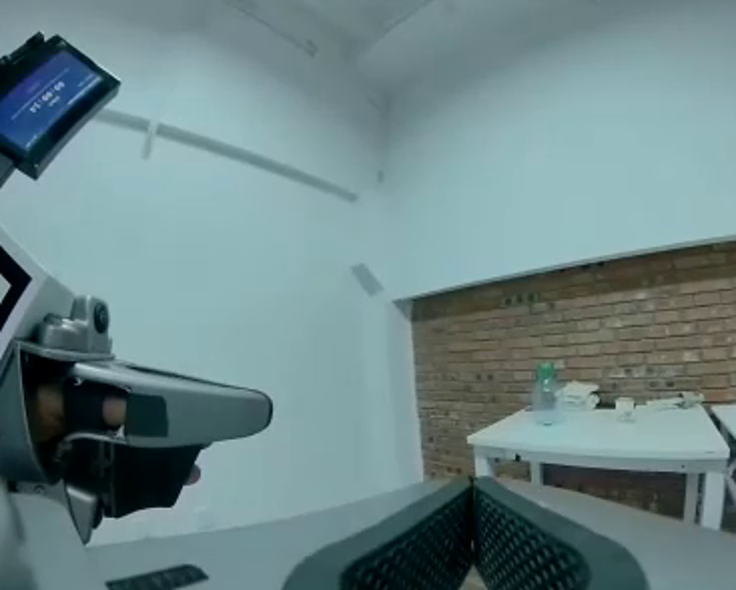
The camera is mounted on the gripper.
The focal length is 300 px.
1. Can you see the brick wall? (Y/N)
Y
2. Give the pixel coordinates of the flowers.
I can't see the flowers here.
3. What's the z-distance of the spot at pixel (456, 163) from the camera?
1.29m
